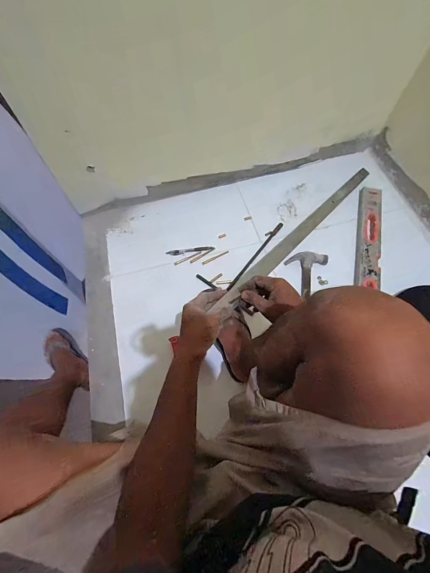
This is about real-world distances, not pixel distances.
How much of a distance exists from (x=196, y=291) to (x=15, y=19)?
658 mm

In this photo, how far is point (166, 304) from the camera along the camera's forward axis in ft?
2.433

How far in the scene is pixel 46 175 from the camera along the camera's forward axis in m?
0.880

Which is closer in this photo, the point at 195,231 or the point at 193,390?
the point at 193,390

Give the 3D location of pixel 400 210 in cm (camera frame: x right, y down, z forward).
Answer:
(61.7, -25.3, 87.8)

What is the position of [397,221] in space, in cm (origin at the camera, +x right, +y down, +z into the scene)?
(61.4, -21.9, 88.8)

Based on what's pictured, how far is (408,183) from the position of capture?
2.829 ft

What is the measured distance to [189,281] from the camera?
771mm

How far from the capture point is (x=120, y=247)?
833 mm

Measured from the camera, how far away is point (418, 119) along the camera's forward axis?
792 millimetres

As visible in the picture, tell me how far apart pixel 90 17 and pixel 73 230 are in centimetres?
64.0

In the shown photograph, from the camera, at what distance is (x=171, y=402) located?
16.04 inches

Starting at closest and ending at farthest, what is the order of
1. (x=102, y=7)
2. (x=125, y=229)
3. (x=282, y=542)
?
(x=282, y=542), (x=102, y=7), (x=125, y=229)

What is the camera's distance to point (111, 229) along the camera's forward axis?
33.70 inches

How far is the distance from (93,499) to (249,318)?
1.518ft

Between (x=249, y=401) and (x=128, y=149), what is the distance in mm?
748

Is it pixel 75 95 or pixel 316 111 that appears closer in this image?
pixel 75 95

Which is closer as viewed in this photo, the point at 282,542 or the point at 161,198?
the point at 282,542

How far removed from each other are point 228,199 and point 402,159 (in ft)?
1.982

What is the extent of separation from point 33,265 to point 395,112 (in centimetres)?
127.9

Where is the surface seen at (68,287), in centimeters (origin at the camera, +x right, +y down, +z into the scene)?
(-56.7, 0.4, 102.4)

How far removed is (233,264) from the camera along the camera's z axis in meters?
0.790

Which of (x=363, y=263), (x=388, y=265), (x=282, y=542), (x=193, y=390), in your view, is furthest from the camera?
(x=388, y=265)
